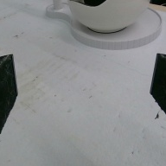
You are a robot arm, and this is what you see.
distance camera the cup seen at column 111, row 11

Around 26.6 centimeters.

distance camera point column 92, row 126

Around 19.5 centimeters.

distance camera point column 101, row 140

Around 18.3 centimeters.

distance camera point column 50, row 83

Around 25.0 centimeters.

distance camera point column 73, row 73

Around 26.0 centimeters.

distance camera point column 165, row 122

Around 20.0 centimeters.

